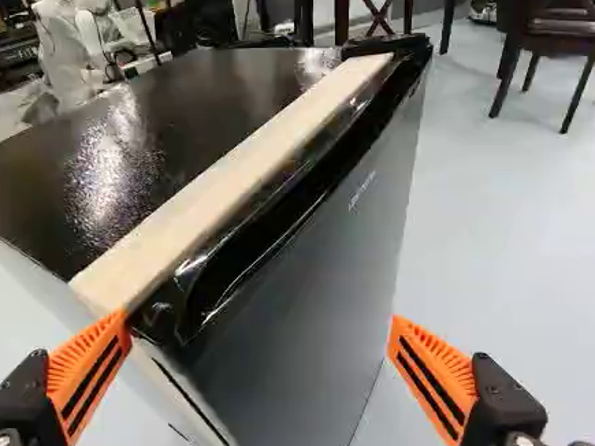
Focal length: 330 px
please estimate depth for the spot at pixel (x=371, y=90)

Approx. 0.361 m.

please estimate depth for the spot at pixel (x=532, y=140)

Approx. 1.766 m.

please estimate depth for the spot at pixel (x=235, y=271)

Approx. 0.195 m.

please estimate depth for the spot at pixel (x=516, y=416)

Approx. 0.114 m.

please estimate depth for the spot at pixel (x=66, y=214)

Approx. 0.237 m.

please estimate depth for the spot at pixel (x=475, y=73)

Approx. 2.547 m.

